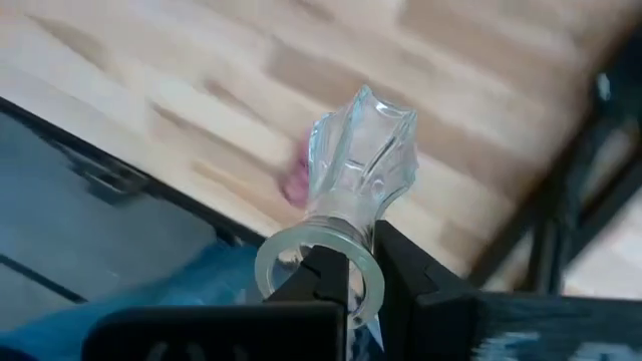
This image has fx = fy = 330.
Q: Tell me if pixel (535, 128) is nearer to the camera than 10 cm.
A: no
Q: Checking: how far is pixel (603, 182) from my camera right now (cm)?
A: 30 cm
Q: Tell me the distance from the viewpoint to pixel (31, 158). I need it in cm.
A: 46 cm
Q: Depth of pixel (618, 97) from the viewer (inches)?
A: 11 in
